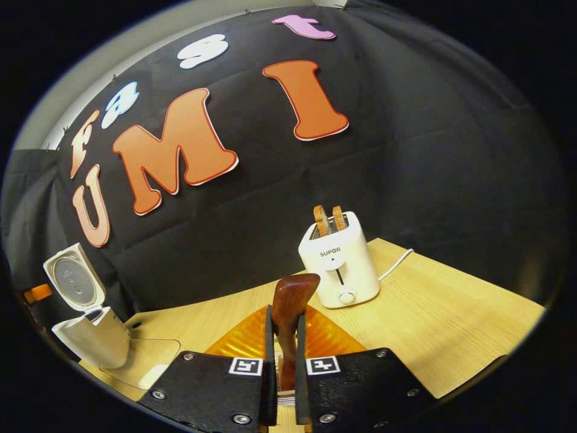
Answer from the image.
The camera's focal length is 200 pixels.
<question>I'd like the distance from the camera to the surface at 375,340. Use centimeters. A rough figure will do.</question>
<answer>~22 cm</answer>
<question>How far from the surface at 339,81 is the surface at 234,320 in centimeters? A rough figure will do.</question>
<answer>~79 cm</answer>
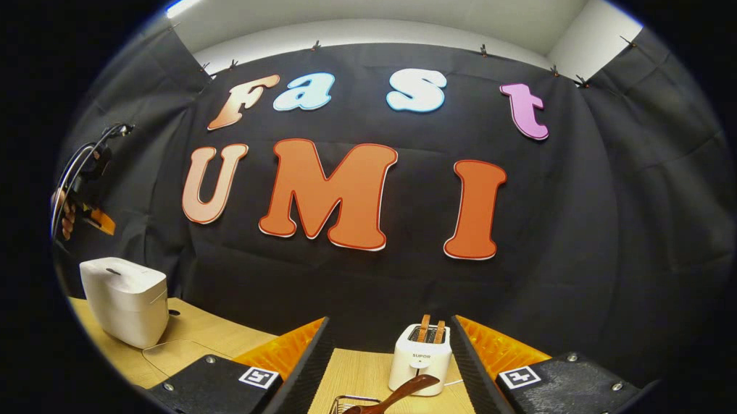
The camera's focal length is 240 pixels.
<question>I'd like the distance from the camera to the white toaster at 420,358. Use centimeters. A rough figure will do.</question>
<answer>~35 cm</answer>
<question>How far from the white toaster at 420,358 is the surface at 346,368 in centimeters? A rough figure will do.</question>
<answer>~25 cm</answer>
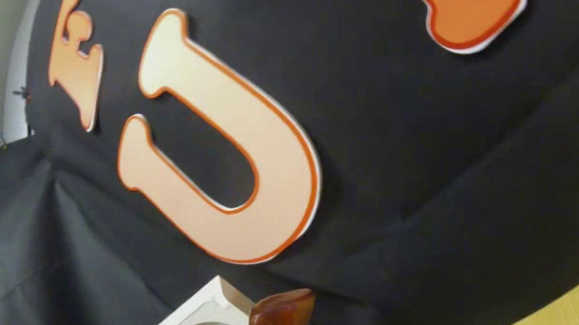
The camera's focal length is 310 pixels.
<question>I'd like the distance from the camera to the surface at 56,39. Use centimeters. A rough figure will do.</question>
<answer>~46 cm</answer>
<question>How far from the surface at 431,210 is the surface at 56,39 in centimeters? A rough figure will do.</question>
<answer>~74 cm</answer>
